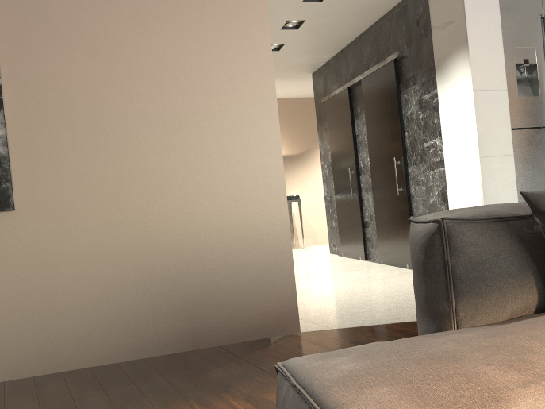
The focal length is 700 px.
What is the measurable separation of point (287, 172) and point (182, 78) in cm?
774

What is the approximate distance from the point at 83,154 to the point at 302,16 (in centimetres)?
337

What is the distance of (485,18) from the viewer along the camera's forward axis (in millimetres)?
5150

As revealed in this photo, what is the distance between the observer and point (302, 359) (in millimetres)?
1634

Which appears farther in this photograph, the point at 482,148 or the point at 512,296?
the point at 482,148

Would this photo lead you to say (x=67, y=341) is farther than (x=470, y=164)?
No

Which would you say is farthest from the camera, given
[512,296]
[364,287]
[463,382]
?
[364,287]

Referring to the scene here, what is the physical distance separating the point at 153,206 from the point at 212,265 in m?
0.45

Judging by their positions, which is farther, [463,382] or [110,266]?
[110,266]

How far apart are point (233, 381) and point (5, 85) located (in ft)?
6.39

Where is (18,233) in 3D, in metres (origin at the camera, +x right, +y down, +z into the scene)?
(-1.27, 0.15, 3.87)

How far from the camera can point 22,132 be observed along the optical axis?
3879 mm

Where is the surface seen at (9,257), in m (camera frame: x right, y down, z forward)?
(-1.31, 0.27, 3.86)

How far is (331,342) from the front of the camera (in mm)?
3701

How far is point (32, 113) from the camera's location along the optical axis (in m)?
3.89

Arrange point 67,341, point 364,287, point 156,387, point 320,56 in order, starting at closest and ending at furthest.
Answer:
point 156,387 → point 67,341 → point 364,287 → point 320,56

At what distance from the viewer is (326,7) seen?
640 cm

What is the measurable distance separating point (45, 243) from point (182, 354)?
2.98 feet

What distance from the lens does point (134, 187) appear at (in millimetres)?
3964

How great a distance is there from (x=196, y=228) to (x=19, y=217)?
2.86 feet

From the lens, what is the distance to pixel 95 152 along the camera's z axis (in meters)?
3.94

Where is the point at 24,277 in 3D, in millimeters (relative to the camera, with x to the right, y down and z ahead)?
(-1247, 373, 3869)

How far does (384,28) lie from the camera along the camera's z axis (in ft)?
22.3
